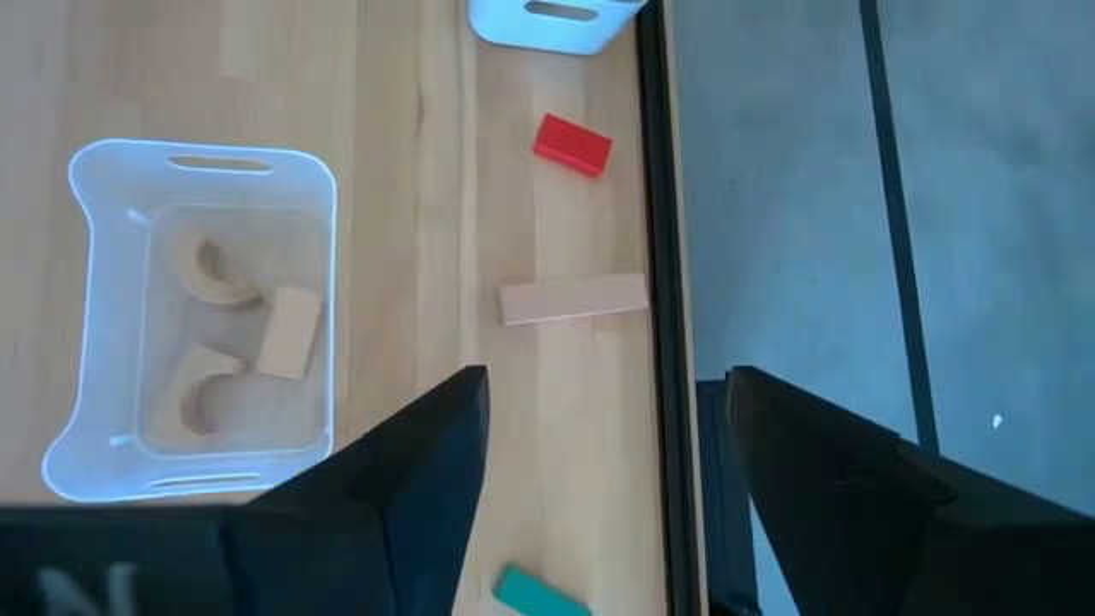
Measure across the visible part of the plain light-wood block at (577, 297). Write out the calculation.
Physical size ≈ 12.3 cm
Edge pixels: (500, 306), (646, 289)
Size in the image = √((646 − 500)² + (306 − 289)²) = 147 px
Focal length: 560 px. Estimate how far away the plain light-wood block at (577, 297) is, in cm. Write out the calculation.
Depth = focal length × physical size / size in the image = 560 × 12.3 / 147 = 46.9 cm
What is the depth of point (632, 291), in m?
0.46
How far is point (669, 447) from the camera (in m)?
0.45
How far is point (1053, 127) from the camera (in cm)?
181.2
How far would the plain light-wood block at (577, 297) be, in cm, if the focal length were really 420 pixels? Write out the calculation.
Depth = focal length × physical size / size in the image = 420 × 12.3 / 147 = 35.1 cm
